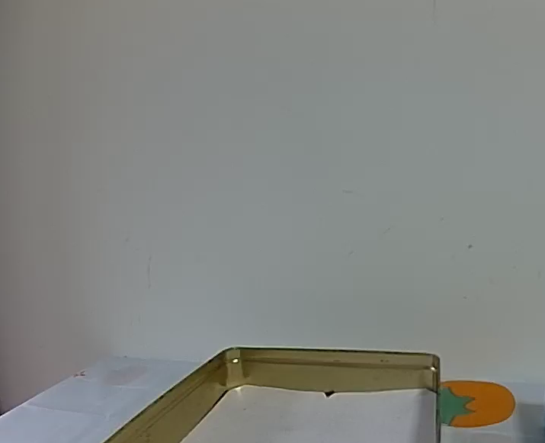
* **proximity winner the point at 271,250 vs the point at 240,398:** the point at 240,398
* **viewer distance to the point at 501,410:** 32.8 cm
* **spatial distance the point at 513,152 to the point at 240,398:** 32.5 cm
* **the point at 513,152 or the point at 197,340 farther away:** the point at 197,340
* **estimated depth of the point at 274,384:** 39.9 cm
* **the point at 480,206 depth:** 38.8 cm
